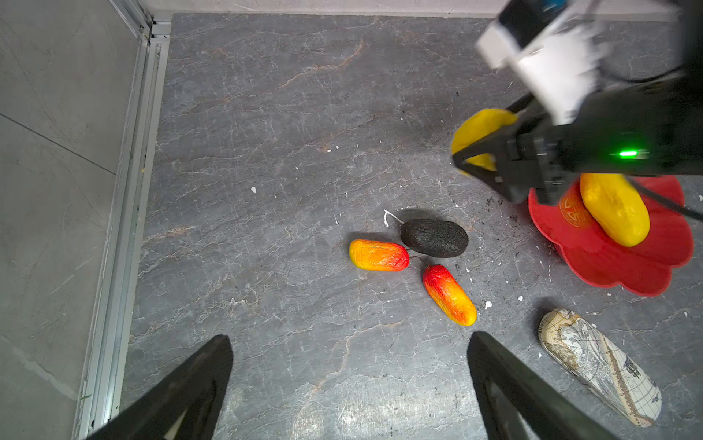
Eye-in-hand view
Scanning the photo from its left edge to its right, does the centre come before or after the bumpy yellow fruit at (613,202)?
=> Before
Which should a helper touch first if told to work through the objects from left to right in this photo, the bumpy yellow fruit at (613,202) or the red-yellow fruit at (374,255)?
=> The red-yellow fruit
